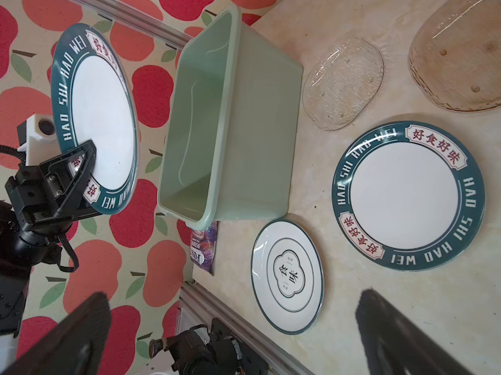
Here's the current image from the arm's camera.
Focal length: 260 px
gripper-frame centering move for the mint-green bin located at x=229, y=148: 0.001 meters to the left and 0.084 meters down
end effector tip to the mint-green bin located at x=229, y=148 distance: 0.321 meters
